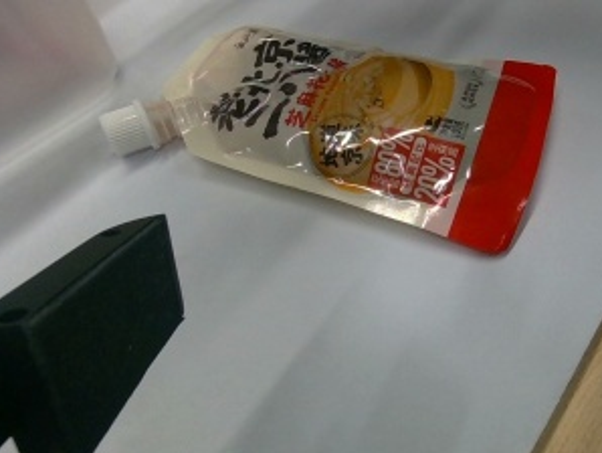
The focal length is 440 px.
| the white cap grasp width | 1.8 cm. |
